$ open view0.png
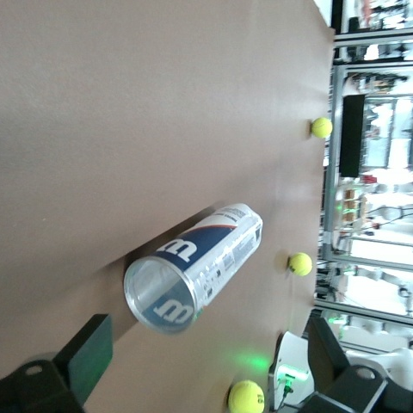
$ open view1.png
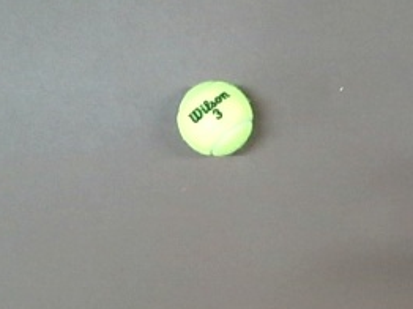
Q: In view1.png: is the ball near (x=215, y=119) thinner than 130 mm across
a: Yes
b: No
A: a
